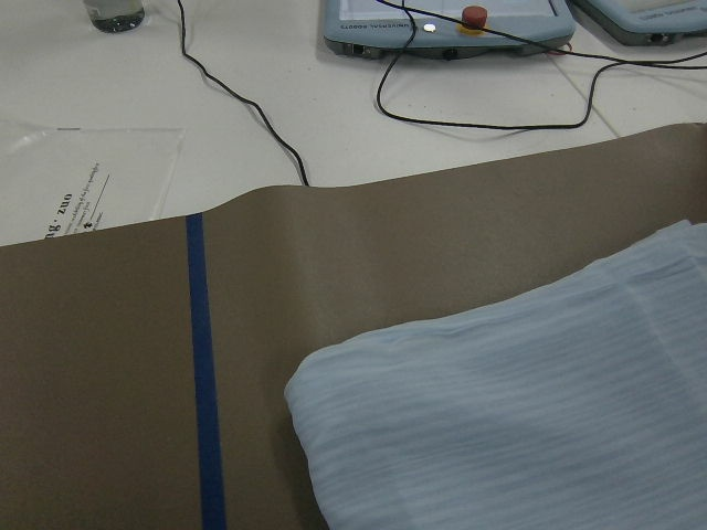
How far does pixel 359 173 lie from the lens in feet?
1.65

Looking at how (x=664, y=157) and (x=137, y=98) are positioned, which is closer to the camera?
(x=664, y=157)

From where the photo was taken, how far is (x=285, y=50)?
63.9 cm

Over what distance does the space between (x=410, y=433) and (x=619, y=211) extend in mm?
198

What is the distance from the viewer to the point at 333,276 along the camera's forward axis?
0.29 metres

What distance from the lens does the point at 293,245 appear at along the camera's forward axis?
1.003 ft

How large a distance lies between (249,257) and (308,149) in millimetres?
251

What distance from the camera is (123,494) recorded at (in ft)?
0.73

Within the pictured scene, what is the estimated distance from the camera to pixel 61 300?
0.28m

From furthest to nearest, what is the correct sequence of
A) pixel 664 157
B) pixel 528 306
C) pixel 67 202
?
1. pixel 67 202
2. pixel 664 157
3. pixel 528 306

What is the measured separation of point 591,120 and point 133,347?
19.90 inches

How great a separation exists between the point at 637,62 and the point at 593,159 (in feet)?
1.19

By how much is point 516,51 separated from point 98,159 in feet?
1.60

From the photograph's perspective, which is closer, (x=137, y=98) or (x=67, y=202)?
(x=67, y=202)

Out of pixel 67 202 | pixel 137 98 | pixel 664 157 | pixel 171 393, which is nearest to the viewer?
pixel 171 393

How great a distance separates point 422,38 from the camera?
1.940 ft

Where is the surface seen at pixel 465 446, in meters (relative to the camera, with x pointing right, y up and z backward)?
(0.051, -0.081, -0.234)

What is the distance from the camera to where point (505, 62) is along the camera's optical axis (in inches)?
24.23

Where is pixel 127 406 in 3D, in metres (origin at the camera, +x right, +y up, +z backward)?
(-0.109, -0.067, -0.247)

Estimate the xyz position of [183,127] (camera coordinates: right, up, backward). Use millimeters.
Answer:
(-181, 150, -547)

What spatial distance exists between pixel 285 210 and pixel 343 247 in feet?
0.15

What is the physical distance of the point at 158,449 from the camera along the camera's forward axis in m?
0.23

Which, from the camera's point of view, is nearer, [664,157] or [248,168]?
[664,157]
